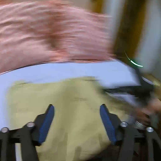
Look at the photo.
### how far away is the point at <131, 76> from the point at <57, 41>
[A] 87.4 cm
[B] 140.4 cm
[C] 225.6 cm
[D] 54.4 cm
[D] 54.4 cm

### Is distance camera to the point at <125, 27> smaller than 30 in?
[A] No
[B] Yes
[A] No

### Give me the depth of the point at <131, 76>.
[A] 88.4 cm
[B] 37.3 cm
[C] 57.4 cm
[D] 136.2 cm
[C] 57.4 cm

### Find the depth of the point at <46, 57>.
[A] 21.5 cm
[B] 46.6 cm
[B] 46.6 cm

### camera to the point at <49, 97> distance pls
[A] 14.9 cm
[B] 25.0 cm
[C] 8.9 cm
[B] 25.0 cm

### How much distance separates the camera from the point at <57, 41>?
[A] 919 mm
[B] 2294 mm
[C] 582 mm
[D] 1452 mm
[C] 582 mm

